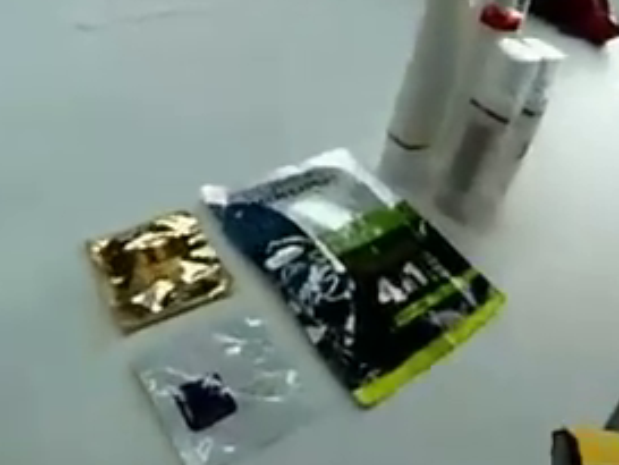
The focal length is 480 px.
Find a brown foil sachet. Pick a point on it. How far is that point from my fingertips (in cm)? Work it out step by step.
Where the fingertips would meet: at (250, 405), depth ≈ 12.4 cm
Brown foil sachet: at (162, 271), depth ≈ 24.9 cm
Forward = object depth − fingertip depth = 24.9 − 12.4 = 12.5 cm
Right of the fingertips ≈ -4.9 cm
Down from the fingertips ≈ -2.3 cm
Straight-line distance = √(forward² + right² + down²) = √(12.5² + (-4.9)² + (-2.3)²) = 13.6 cm
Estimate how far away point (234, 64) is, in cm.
44.4
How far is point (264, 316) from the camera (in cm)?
23.6
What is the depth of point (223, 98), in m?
0.391
